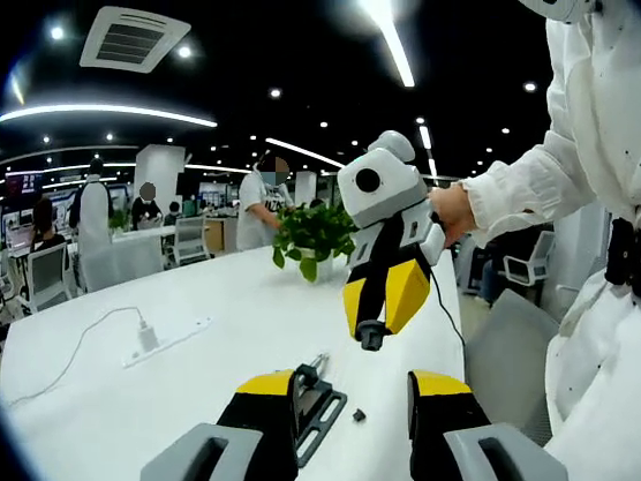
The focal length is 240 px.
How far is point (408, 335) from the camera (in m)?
0.555
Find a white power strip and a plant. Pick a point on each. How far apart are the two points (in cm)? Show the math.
White power strip: at (200, 323), depth: about 52.2 cm
Plant: at (321, 230), depth: about 83.2 cm
Offset in the image plane: about 39.0 cm
Depth offset = 83.2 - 52.2 = 31.0 cm
Straight-line distance = sqrt(offset in the image plane^2 + depth offset^2) = sqrt(39.0^2 + 31.0^2) = 49.8 cm
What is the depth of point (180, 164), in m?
4.576
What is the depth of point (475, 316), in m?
2.243
